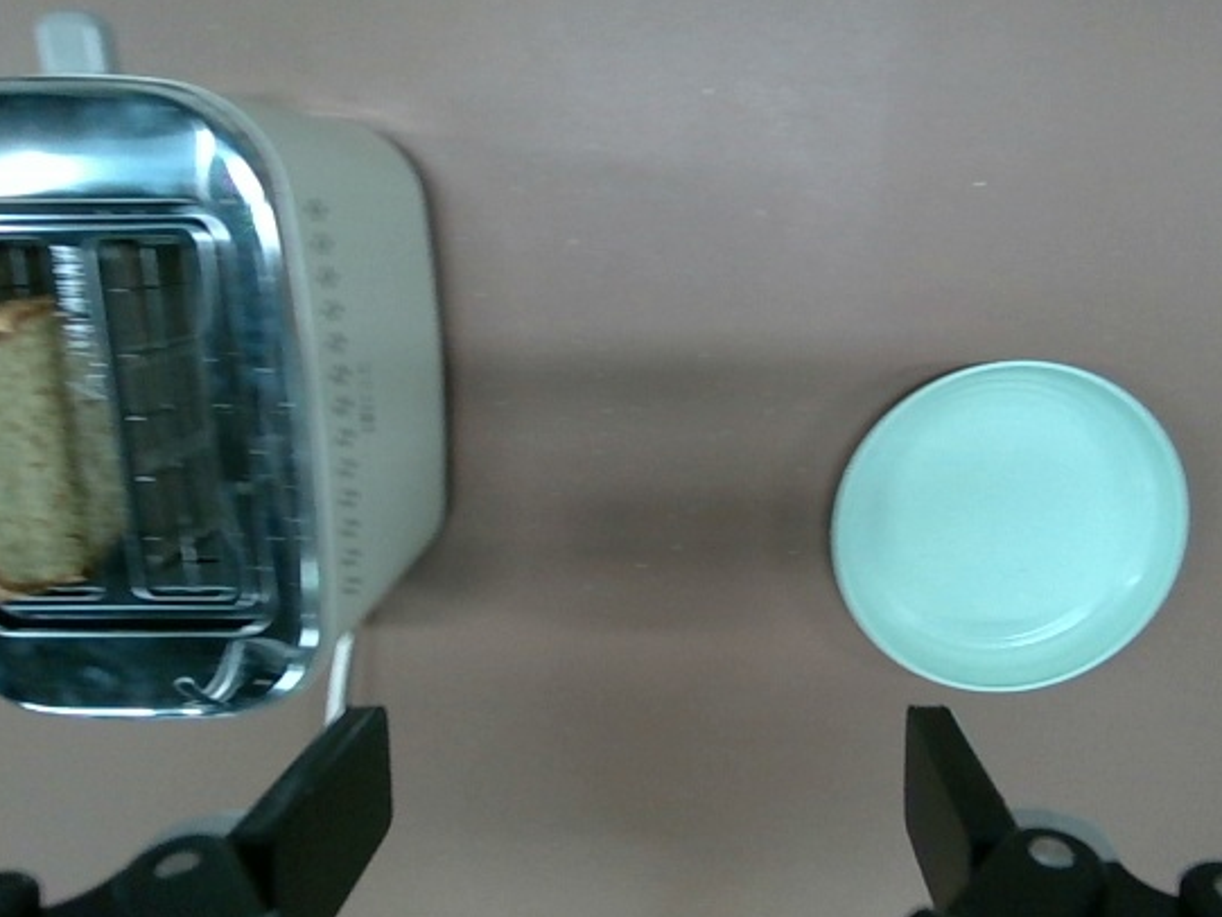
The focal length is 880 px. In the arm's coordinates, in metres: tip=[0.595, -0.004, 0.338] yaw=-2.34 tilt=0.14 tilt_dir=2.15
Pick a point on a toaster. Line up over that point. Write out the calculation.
Toaster: at (315, 387)
Going straight down, the gripper lands at: (706, 363)
Offset right in the picture ≈ -0.144 m
Offset up in the picture ≈ 0.026 m (measured in the arm's xy plane; from this camera angle, the point appears below the landing spot)
Picture right, in the arm's axes = (cos(yaw), sin(yaw)) = (cos(-2.34), sin(-2.34)) = (-0.696, -0.718)
Picture up, in the arm's axes = (-sin(yaw), cos(yaw)) = (0.718, -0.696)
Move = offset right × picture right + offset up × picture up = -0.144 × (-0.696, -0.718) + 0.026 × (0.718, -0.696) = (0.119, 0.085) m
New position = tip + move = (0.595, -0.004) + (0.119, 0.085) = (0.714, 0.081) m
Length of the move = √(0.119² + 0.085²) = 0.146 m
Lined up to begin with (within 0.02 m)? 0.146 ≥ 0.02, so no
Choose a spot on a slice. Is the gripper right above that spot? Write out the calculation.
Slice: at (30, 455)
Going straight down, the gripper lands at: (706, 363)
Offset right in the picture ≈ -0.237 m
Offset up in the picture ≈ 0.010 m (measured in the arm's xy plane; from this camera angle, the point appears below the landing spot)
Picture right, in the arm's axes = (cos(yaw), sin(yaw)) = (cos(-2.34), sin(-2.34)) = (-0.696, -0.718)
Picture up, in the arm's axes = (-sin(yaw), cos(yaw)) = (0.718, -0.696)
Move = offset right × picture right + offset up × picture up = -0.237 × (-0.696, -0.718) + 0.010 × (0.718, -0.696) = (0.172, 0.163) m
New position = tip + move = (0.595, -0.004) + (0.172, 0.163) = (0.767, 0.159) m
Length of the move = √(0.172² + 0.163²) = 0.237 m
Lined up (within 0.02 m)? 0.237 ≥ 0.02, so no
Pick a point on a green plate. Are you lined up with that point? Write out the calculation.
Green plate: at (1013, 527)
Going straight down, the gripper lands at: (706, 363)
Offset right in the picture ≈ 0.179 m
Offset up in the picture ≈ -0.100 m
Picture right, in the arm's axes = (cos(yaw), sin(yaw)) = (cos(-2.34), sin(-2.34)) = (-0.696, -0.718)
Picture up, in the arm's axes = (-sin(yaw), cos(yaw)) = (0.718, -0.696)
Move = offset right × picture right + offset up × picture up = 0.179 × (-0.696, -0.718) + (-0.100) × (0.718, -0.696) = (-0.196, -0.059) m
New position = tip + move = (0.595, -0.004) + (-0.196, -0.059) = (0.399, -0.063) m
Length of the move = √((-0.196)² + (-0.059)²) = 0.205 m
Lined up (within 0.02 m)? 0.205 ≥ 0.02, so no
